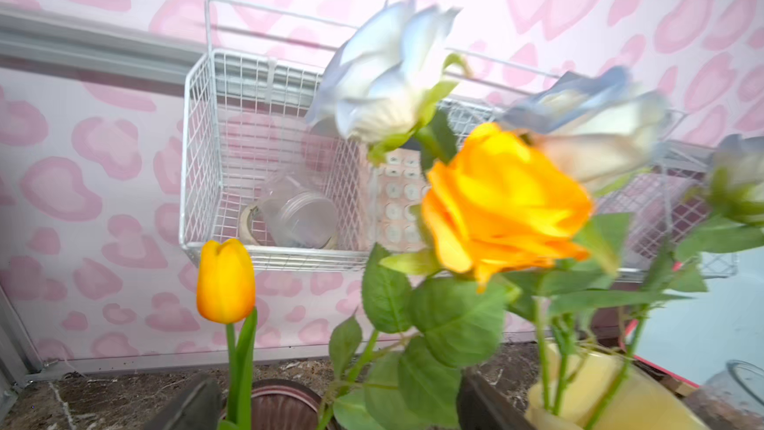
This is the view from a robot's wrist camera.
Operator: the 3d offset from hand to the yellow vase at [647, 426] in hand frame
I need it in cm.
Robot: right by 27.0; down by 17.6; forward by 9.0
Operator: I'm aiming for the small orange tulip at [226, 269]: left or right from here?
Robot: left
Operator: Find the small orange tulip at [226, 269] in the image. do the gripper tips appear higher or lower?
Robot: lower
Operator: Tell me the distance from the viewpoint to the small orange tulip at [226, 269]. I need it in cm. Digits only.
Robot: 15.4
